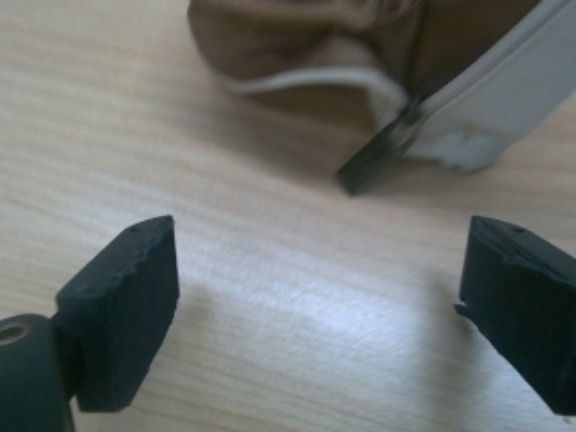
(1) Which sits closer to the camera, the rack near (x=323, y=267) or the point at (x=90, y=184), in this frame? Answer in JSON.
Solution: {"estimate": null}
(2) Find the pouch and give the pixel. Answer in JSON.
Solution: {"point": [337, 45]}
